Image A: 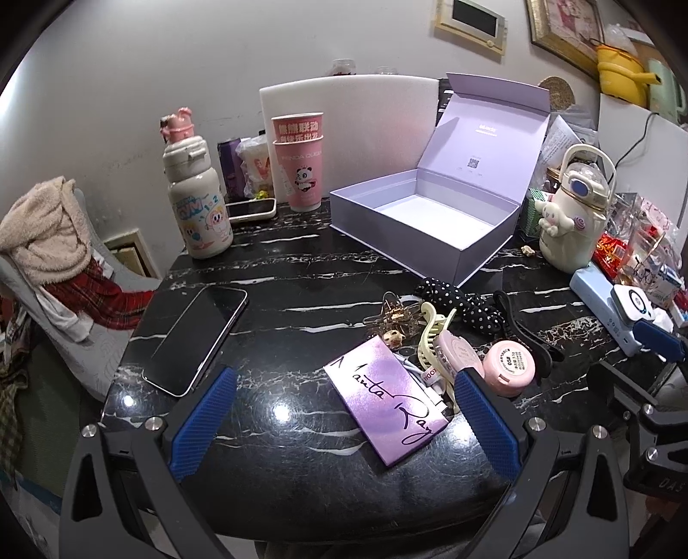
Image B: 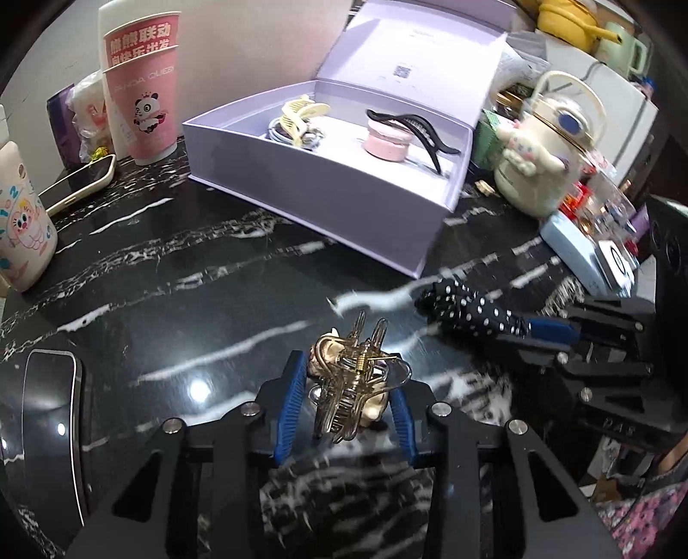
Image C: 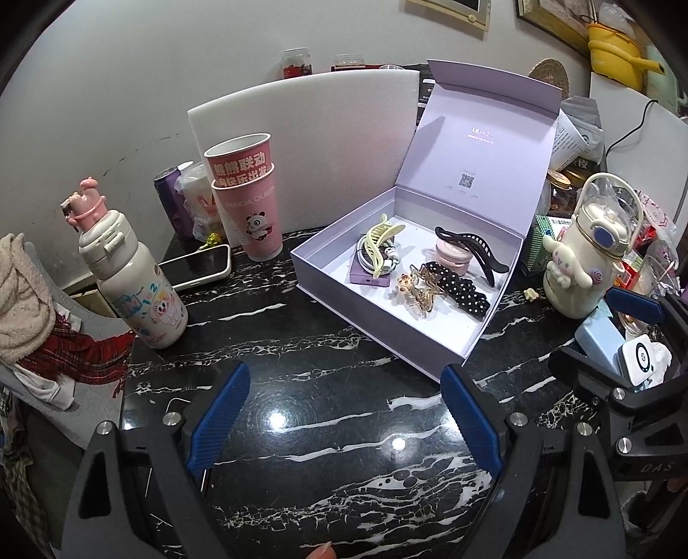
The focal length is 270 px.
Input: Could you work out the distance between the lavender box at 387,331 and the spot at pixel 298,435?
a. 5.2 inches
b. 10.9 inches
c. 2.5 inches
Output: a
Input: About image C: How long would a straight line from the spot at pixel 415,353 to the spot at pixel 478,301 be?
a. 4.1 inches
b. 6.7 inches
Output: a
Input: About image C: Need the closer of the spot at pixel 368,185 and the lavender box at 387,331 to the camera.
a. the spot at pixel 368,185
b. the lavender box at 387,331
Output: b
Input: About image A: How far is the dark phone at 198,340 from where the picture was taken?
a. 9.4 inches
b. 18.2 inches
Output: a
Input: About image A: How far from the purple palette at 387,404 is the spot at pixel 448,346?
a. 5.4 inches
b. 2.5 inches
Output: b
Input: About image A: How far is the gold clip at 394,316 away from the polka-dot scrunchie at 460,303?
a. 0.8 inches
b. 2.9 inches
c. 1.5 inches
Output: b
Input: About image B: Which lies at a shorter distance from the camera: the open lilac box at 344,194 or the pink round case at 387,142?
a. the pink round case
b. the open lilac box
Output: b
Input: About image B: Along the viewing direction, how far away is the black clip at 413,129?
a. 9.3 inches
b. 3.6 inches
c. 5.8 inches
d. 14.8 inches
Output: a
